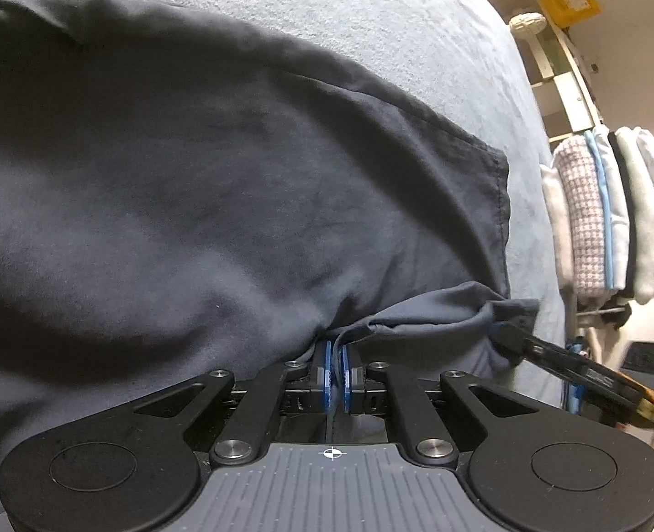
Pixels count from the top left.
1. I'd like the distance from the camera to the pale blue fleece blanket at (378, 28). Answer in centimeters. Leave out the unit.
21
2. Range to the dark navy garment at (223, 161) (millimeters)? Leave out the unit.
119
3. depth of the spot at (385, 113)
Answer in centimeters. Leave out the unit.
18
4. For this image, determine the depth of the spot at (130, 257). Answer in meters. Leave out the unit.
0.10
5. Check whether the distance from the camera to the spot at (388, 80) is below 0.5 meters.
Yes.
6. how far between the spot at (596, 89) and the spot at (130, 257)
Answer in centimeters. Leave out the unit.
195
